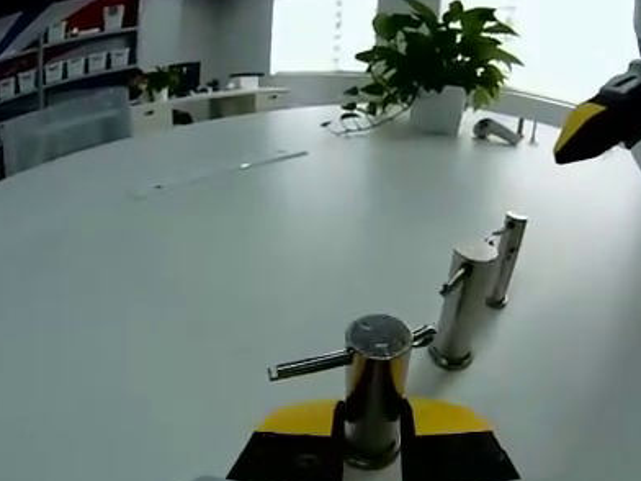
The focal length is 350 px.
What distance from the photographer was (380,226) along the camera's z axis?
312 millimetres

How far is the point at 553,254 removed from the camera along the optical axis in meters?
0.263

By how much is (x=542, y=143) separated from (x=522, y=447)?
104.4 cm

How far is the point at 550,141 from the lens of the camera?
93.3 centimetres

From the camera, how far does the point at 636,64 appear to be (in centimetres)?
13.6

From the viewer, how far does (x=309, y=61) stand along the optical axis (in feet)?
11.560

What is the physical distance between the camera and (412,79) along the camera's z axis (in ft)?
2.376

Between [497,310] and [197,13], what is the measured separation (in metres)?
5.982

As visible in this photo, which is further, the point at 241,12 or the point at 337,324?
the point at 241,12

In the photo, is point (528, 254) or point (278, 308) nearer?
point (278, 308)

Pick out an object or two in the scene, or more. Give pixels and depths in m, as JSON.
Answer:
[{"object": "potted plant", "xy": [434, 54], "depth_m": 0.688}]

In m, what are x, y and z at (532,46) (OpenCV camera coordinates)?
(1.397, -1.362, 1.774)

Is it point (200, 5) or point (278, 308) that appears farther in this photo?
point (200, 5)

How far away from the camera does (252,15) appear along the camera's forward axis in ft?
13.085

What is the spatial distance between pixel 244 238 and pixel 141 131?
2.756 m

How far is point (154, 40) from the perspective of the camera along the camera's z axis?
4136 millimetres

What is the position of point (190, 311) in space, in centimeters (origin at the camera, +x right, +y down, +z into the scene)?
(-8.3, 4.4, 20.4)

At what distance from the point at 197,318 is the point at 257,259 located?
0.075 m
